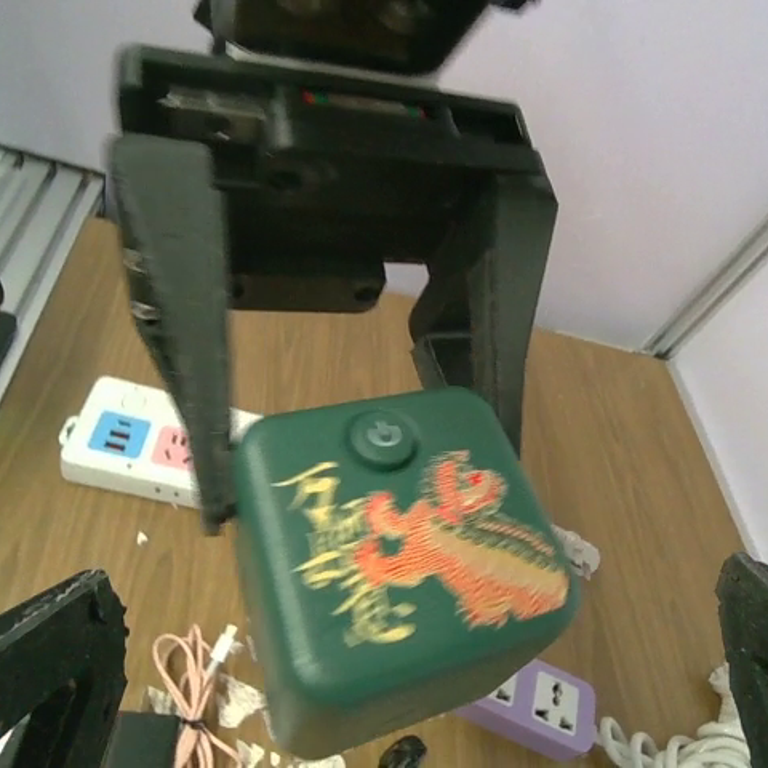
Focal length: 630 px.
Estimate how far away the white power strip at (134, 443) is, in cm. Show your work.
Actual size: about 7.9 cm
Opposite edges: (124, 491), (146, 388)
Apparent size = sqrt((146 - 124)^2 + (491 - 388)^2) = 105 px
Distance from the camera = focal length * actual size / apparent size = 630 * 7.9 / 105 = 47.4 cm
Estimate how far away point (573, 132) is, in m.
0.628
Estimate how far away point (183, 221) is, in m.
0.125
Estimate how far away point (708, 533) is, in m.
0.648
